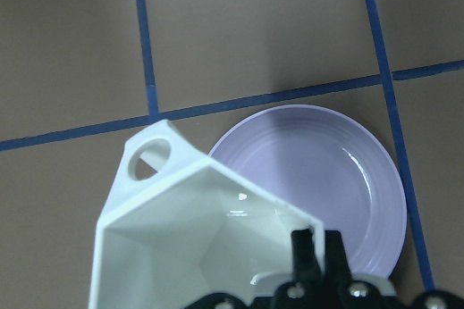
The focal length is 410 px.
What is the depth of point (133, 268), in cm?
18.3
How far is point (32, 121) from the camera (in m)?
0.428
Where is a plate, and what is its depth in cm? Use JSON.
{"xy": [308, 154], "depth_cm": 40.8}
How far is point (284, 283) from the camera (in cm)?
11.7
